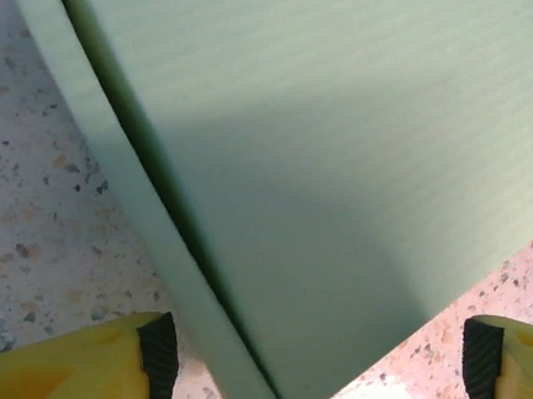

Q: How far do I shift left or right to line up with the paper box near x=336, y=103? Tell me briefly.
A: Should be 0.3cm to the right.
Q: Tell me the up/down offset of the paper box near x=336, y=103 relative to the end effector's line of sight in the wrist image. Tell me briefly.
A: Estimate: 4.0cm up.
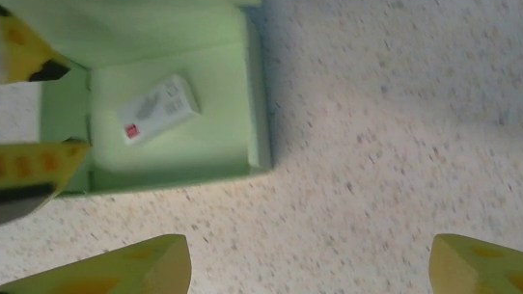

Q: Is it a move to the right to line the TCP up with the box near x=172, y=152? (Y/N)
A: N
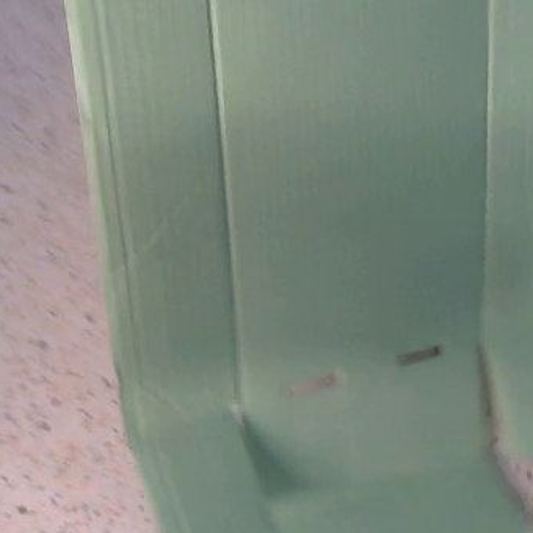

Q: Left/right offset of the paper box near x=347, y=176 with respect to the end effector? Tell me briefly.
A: Maybe 2.9cm to the right.
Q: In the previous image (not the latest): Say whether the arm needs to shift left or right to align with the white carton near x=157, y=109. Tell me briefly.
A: The white carton near x=157, y=109? left.
